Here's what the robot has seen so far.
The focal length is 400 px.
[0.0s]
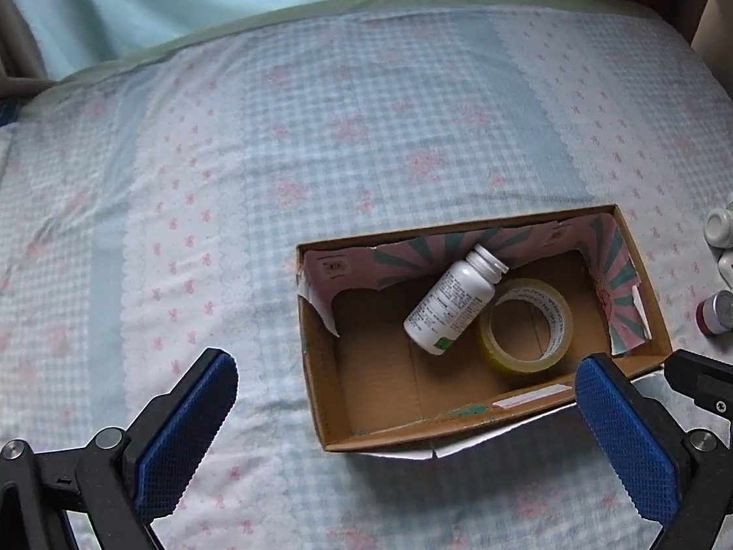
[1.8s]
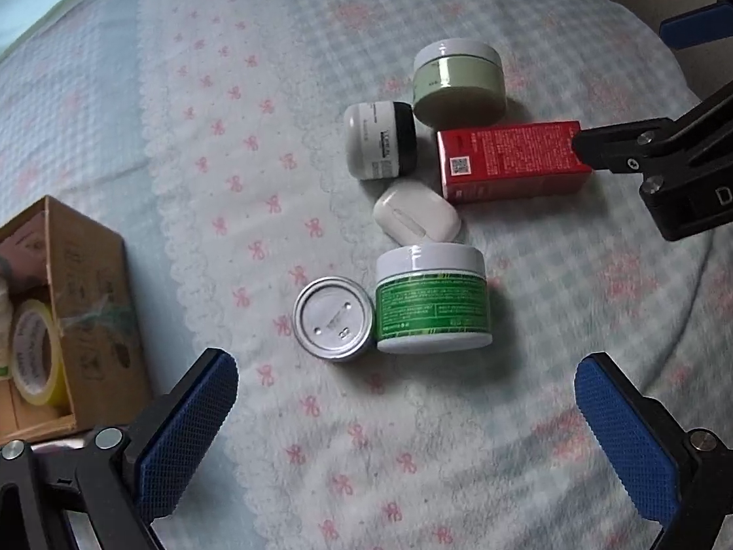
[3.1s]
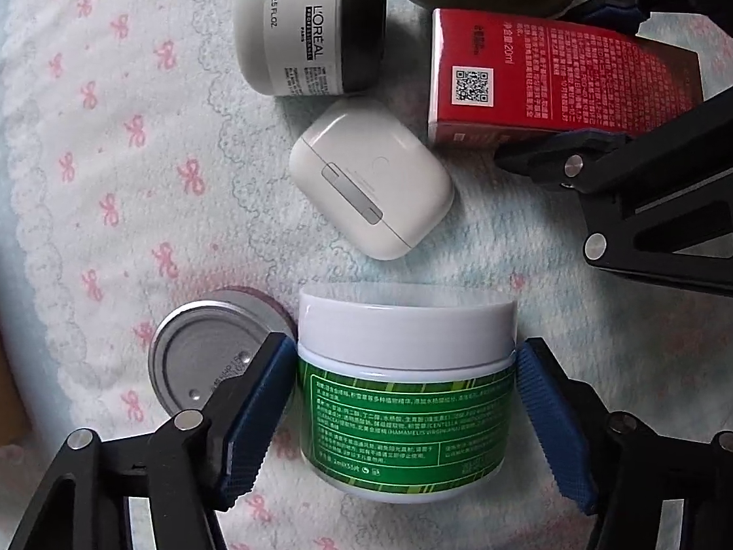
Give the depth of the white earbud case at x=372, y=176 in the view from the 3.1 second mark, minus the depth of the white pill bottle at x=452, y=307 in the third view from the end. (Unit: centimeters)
-21.8
